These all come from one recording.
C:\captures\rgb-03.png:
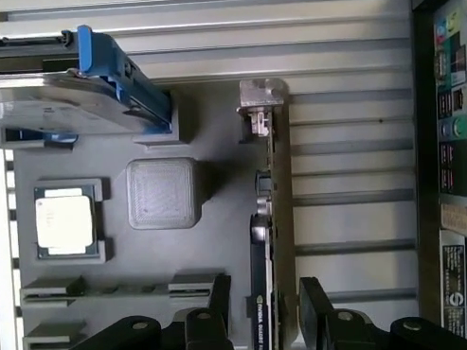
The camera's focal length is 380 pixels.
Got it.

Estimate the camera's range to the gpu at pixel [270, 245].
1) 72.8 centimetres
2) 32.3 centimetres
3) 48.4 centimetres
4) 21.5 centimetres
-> 4)
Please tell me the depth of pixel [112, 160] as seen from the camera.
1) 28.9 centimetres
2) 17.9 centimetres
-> 1)
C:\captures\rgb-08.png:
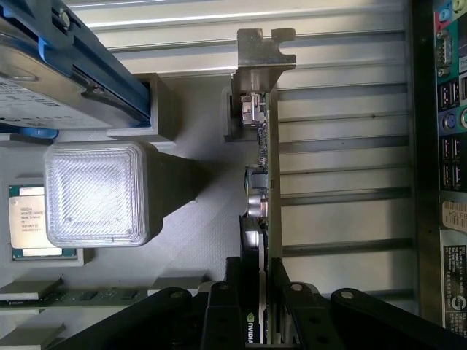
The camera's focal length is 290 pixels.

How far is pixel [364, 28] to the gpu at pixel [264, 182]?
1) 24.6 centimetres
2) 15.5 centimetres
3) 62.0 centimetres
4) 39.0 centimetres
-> 2)
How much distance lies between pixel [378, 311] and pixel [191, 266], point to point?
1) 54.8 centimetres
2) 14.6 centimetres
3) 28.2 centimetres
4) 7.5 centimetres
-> 2)
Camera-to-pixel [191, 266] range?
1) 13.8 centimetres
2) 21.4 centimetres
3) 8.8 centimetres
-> 2)
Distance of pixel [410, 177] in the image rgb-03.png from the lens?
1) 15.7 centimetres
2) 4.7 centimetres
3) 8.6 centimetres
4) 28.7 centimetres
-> 4)
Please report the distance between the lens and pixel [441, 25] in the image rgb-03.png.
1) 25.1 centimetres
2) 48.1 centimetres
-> 1)
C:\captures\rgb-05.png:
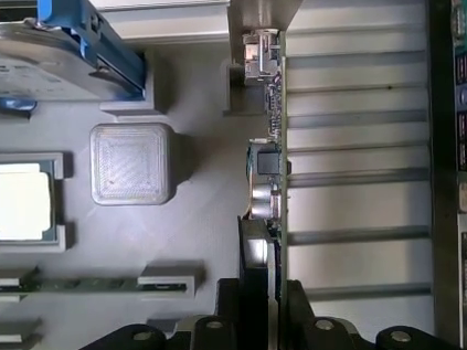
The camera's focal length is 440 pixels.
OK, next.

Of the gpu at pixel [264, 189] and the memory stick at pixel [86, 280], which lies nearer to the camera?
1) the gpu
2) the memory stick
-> 1)
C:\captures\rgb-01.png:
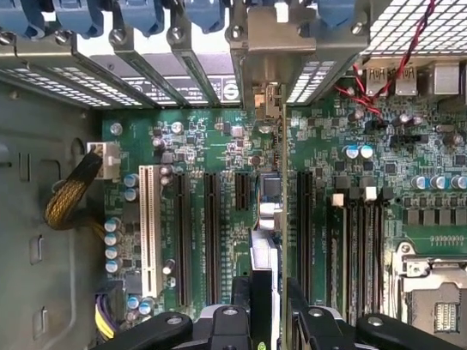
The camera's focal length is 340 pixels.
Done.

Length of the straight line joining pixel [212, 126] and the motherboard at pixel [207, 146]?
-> 1.3 centimetres
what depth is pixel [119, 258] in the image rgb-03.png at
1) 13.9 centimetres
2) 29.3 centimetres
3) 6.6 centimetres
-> 2)
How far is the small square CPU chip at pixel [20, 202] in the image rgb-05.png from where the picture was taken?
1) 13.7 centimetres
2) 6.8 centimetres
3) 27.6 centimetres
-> 3)
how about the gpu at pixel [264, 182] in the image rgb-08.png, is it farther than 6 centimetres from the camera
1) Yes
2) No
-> 1)
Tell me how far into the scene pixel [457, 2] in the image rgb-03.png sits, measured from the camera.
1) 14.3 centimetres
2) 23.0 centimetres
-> 2)
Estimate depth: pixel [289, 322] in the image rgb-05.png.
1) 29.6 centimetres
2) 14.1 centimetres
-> 2)
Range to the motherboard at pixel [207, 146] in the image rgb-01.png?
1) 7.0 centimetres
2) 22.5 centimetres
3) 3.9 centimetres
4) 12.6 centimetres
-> 2)
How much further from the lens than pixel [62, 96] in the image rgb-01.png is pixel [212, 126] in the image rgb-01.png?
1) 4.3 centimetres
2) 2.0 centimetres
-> 1)
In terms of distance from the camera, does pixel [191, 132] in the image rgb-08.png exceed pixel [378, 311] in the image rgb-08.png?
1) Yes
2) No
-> 1)
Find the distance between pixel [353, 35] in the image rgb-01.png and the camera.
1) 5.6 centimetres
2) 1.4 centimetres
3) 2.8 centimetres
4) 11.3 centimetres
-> 4)
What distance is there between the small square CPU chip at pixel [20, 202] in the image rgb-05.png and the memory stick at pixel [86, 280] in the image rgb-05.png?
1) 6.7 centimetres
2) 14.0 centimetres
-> 1)
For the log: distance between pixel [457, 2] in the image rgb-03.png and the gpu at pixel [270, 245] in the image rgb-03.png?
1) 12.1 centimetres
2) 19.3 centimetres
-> 2)
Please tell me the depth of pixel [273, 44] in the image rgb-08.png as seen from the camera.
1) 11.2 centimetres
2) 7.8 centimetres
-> 1)
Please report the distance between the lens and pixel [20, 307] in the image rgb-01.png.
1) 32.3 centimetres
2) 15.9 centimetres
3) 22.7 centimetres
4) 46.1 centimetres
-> 2)
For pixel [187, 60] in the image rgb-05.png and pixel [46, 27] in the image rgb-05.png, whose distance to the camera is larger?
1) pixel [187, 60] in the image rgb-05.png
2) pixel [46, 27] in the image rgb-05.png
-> 1)
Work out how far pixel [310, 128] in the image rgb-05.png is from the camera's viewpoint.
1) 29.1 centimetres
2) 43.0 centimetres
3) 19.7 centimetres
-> 1)
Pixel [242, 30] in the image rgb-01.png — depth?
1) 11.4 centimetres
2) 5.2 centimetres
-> 1)
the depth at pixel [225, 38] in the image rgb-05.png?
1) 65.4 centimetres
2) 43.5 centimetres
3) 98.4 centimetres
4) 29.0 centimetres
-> 4)
